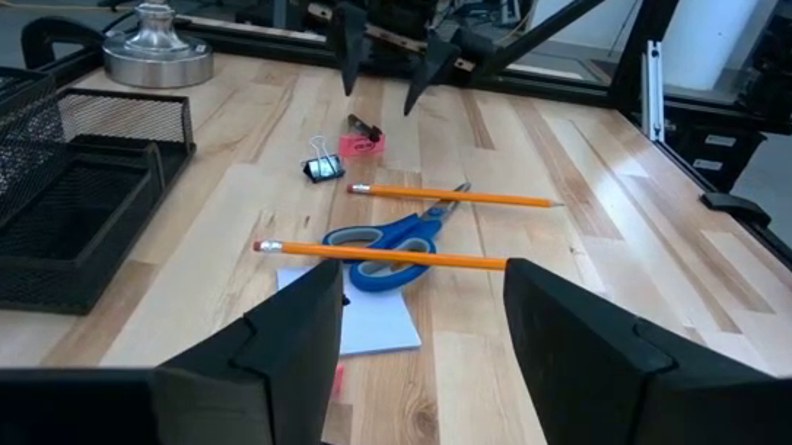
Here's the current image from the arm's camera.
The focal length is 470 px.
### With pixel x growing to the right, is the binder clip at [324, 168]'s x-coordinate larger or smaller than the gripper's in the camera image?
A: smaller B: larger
A

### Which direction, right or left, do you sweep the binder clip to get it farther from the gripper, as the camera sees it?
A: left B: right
A

